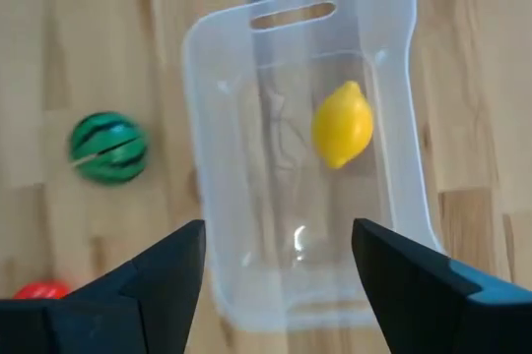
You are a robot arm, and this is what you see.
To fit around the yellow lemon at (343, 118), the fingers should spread 0.050m.
